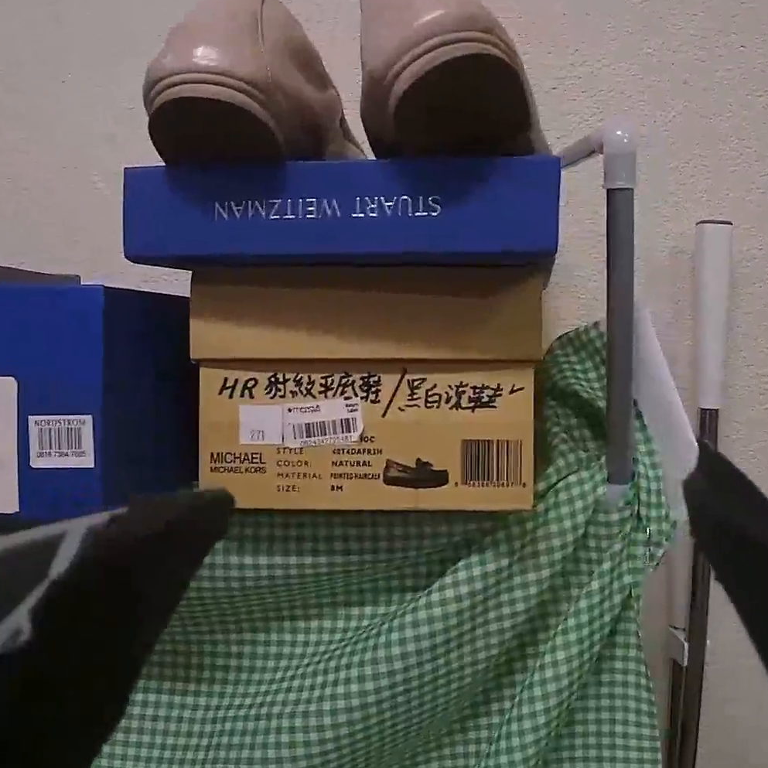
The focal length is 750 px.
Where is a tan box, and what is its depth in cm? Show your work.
Position in the image: (309, 422)
Edge pixels: (198, 388), (535, 389)
Size in the image = sqrt((535 - 198)^2 + (389 - 388)^2) = 337 px
True size: about 14.0 cm
Depth = focal length * true size / size in the image = 750 * 14.0 / 337 = 31.2 cm
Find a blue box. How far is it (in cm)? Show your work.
Position in the image: (302, 209)
Edge pixels: (123, 213), (558, 210)
Size in the image = sqrt((558 - 123)^2 + (213 - 210)^2) = 435 px
True size: about 16.5 cm
Depth = focal length * true size / size in the image = 750 * 16.5 / 435 = 28.4 cm
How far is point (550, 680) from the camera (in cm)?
32.8
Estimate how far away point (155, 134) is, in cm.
26.7
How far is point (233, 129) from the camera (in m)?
0.263
